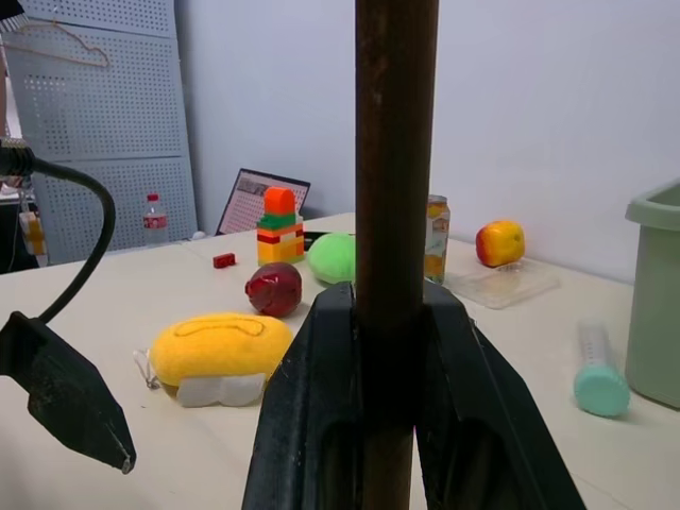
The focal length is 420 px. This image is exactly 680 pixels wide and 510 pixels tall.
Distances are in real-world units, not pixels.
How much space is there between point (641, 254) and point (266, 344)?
307mm

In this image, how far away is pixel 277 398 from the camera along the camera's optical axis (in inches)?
2.52

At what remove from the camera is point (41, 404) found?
0.15m

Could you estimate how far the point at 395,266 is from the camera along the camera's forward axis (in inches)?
2.84

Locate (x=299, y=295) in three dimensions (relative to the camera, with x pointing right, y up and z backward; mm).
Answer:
(-43, -46, -486)

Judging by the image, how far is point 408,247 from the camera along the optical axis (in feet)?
0.23

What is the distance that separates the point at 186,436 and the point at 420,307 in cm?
27.6

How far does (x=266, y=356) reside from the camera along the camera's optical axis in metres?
0.34

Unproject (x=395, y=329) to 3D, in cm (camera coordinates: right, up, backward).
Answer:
(1.1, -1.3, -7.5)

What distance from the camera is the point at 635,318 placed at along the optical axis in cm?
34.6

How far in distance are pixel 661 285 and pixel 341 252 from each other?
352 millimetres

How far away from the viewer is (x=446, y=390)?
0.205 ft

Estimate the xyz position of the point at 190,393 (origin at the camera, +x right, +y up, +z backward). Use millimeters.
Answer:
(-114, -108, -331)

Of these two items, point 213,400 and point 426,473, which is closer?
point 426,473

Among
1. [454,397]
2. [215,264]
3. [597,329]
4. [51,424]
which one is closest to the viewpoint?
[454,397]

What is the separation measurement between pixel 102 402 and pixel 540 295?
533mm

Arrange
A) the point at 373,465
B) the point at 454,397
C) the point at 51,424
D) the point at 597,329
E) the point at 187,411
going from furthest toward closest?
1. the point at 597,329
2. the point at 187,411
3. the point at 51,424
4. the point at 373,465
5. the point at 454,397

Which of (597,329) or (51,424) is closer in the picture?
(51,424)

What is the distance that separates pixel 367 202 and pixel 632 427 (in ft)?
1.14

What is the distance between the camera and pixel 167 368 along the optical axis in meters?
0.33

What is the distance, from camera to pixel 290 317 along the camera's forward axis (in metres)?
0.49

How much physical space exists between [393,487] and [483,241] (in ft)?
2.04

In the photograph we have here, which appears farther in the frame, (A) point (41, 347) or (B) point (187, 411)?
(B) point (187, 411)
